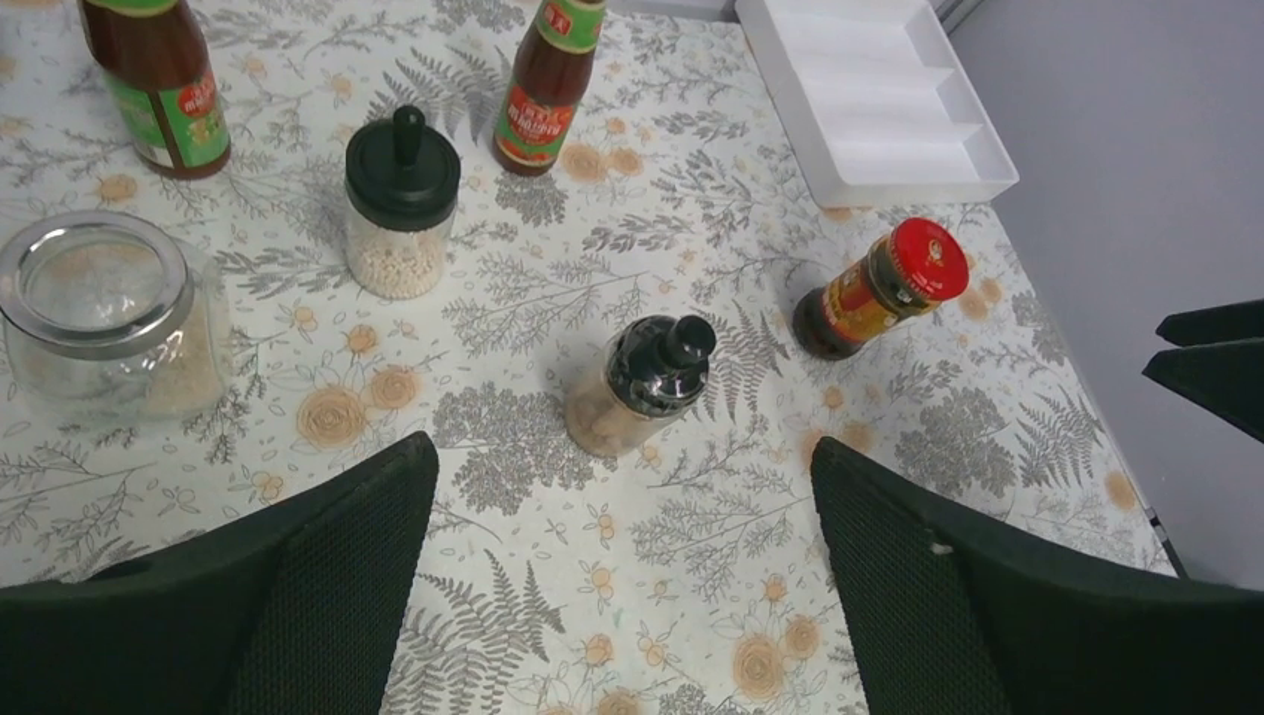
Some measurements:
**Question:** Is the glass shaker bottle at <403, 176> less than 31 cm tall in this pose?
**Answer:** yes

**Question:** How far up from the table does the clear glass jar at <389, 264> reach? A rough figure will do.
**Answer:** It's 8 cm tall.

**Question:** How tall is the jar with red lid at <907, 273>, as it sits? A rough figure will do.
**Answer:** It's 14 cm tall.

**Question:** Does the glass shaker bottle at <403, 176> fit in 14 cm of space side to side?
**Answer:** yes

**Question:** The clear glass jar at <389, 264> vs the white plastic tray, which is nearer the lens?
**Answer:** The clear glass jar, I think.

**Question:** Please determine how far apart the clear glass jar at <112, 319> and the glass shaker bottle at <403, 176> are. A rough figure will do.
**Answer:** About 15 cm apart.

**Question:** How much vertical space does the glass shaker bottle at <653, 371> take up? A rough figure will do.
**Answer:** It stands 14 cm high.

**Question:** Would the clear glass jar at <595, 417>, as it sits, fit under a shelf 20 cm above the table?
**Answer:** yes

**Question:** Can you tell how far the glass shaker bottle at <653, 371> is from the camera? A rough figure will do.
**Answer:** I'd say 36 cm.

